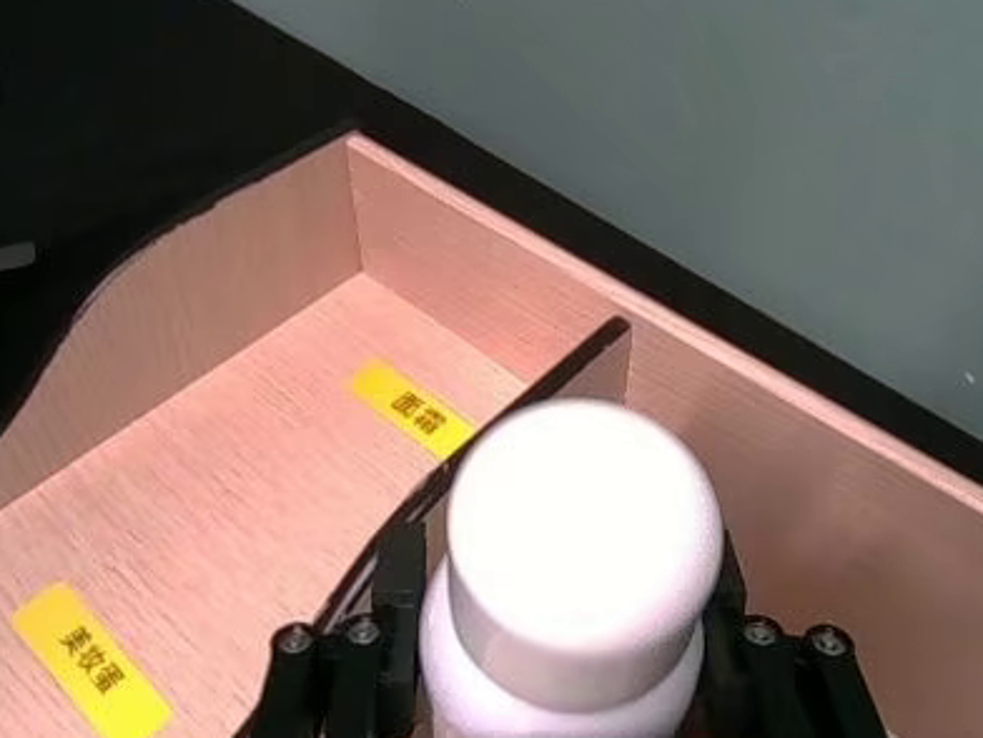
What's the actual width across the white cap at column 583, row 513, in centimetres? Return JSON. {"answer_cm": 3.3}
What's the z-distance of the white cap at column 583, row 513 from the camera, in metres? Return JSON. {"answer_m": 0.122}
